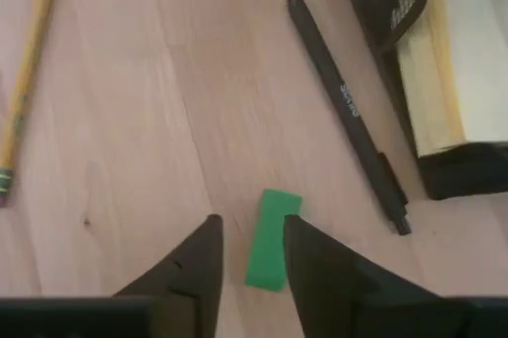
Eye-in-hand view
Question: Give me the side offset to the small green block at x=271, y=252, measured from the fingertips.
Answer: 0.9cm right.

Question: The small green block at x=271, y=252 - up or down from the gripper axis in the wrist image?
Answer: Down.

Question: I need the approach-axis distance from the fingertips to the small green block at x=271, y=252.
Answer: 3.5cm.

